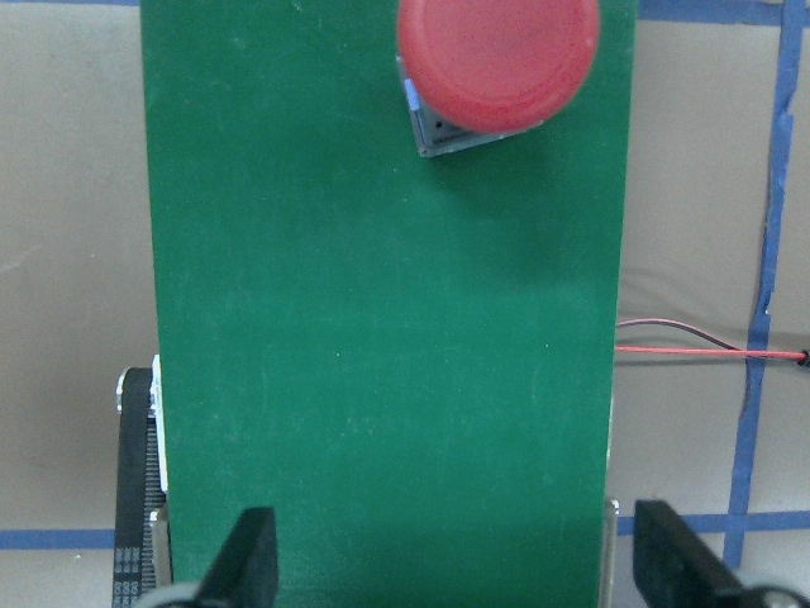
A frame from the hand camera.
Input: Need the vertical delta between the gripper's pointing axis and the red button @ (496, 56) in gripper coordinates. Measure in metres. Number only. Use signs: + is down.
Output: -0.114
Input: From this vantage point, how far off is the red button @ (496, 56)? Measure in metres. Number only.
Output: 0.126
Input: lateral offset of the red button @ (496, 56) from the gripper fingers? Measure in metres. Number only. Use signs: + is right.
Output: +0.007
